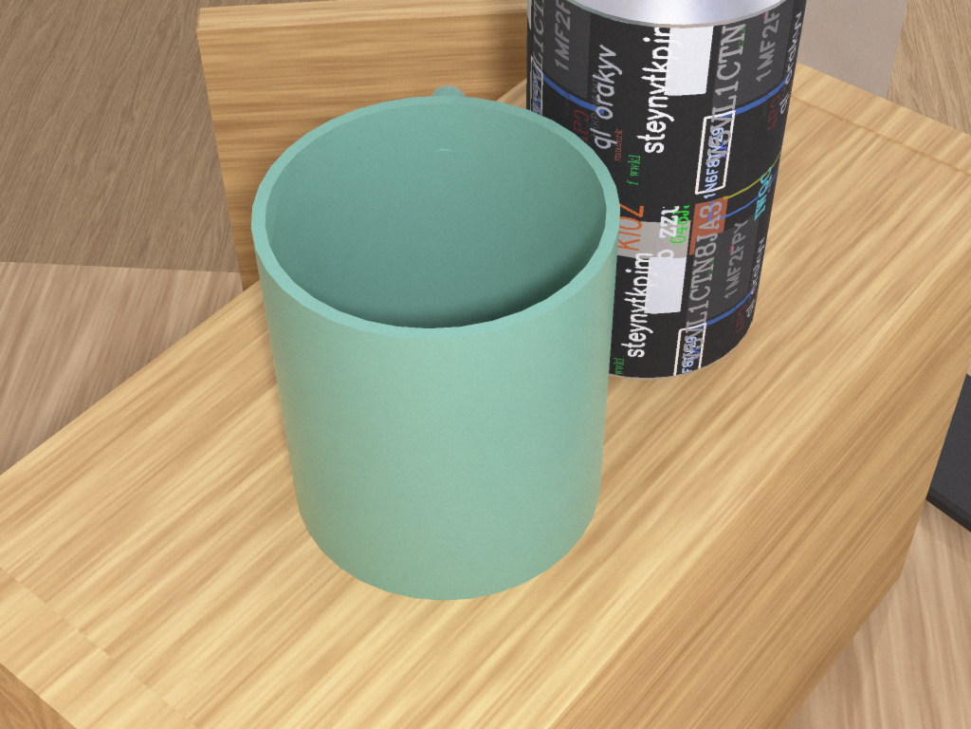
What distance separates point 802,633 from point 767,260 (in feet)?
0.481

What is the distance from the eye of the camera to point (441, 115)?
0.354 metres

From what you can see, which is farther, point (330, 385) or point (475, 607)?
point (475, 607)

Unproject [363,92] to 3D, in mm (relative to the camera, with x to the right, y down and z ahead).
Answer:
(-46, -102, 559)

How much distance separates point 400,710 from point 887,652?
31.5cm

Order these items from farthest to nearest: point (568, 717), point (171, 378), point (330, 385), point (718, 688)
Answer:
point (718, 688)
point (171, 378)
point (568, 717)
point (330, 385)

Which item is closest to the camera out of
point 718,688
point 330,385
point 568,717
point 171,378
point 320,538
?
point 330,385

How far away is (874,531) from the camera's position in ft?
1.759

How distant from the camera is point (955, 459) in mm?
656

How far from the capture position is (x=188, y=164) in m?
2.126

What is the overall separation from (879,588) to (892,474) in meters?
0.100

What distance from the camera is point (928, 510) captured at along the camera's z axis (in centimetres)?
64.8

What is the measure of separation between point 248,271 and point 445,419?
0.320 metres

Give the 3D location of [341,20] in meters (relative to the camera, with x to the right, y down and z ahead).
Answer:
(-0.051, -0.123, 0.536)

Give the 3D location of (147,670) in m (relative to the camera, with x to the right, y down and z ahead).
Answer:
(-0.080, 0.072, 0.352)

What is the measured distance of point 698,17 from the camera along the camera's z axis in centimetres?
32.5

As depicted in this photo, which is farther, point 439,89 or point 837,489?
point 837,489

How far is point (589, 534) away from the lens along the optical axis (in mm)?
378

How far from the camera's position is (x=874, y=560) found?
56.3 centimetres

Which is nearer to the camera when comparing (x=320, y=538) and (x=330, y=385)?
(x=330, y=385)

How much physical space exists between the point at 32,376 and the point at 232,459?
0.346 meters

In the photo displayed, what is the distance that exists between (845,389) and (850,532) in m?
0.108

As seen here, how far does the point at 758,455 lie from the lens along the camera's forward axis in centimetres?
39.5
